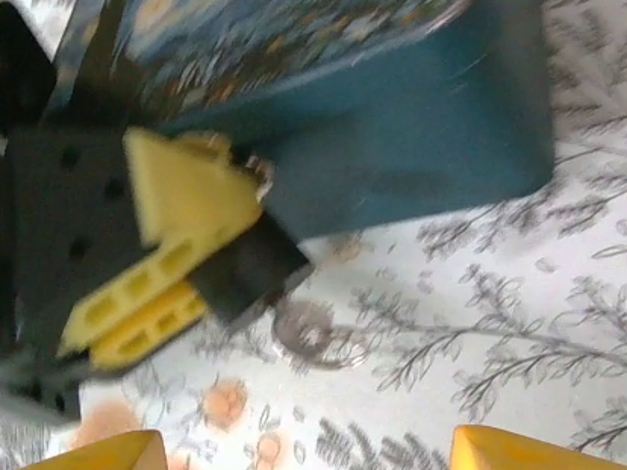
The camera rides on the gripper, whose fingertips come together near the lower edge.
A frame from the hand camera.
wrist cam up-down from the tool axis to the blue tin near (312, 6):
6 centimeters up
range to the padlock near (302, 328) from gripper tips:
12 centimeters
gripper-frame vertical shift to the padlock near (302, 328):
5 centimeters down
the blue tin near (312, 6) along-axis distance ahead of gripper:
9 centimeters
